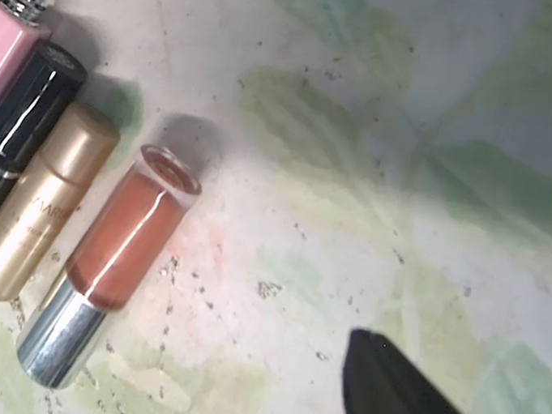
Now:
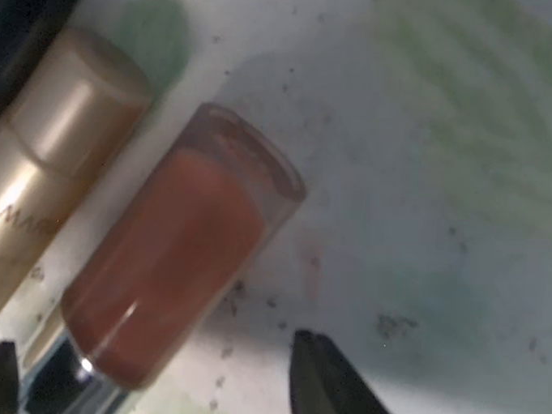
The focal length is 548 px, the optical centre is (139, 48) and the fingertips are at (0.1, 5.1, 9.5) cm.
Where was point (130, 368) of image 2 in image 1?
[106, 300]
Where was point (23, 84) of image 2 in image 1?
[49, 132]
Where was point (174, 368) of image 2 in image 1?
[135, 315]
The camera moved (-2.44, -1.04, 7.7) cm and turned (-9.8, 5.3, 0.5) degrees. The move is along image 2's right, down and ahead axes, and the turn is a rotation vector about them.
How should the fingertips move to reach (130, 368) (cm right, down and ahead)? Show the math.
In image 1: (106, 300)
Lens distortion: small
Corrected for the turn = (106, 300) rotated by (9.8, -5.3, -0.5) degrees = (60, 196)
Parallax in y = 196 - 368 = -172 px
Pixels from centre = 196 - 48 = 148 px
Depth = (focal length * move down - pixels from centre * move ahead) / parallax = (548 * (-1.04) - 148 * 7.7) / (-172) = (-569.92 - 1139.6) / (-172) = -1709.52 / (-172) = 9.9 cm
Right of the camera: about -0.2 cm
Down from the camera: about 5.4 cm
Offset = (right, down, depth) - fingertips = (-0.2, 5.4, 9.9) - (0.1, 5.1, 9.5) = (-0.3, 0.3, 0.4) cm
Between the fingers? yes
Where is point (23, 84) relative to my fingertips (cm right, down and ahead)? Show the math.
In image 1: (49, 132)
Lens distortion: small, but non-square pixels can throw off triangulation
Depth by eye: about 9.4 cm
Right of the camera = (x - centre x) * depth / focal length = (23 - 139) * 9.4 / 548 = -2.0 cm
Down from the camera = (y - centre y) * depth / focal length = (84 - 48) * 9.4 / 548 = 0.6 cm
Offset = (right, down, depth) - fingertips = (-2.0, 0.6, 9.4) - (0.1, 5.1, 9.5) = (-2.1, -4.5, -0.1) cm
Between the fingers? no
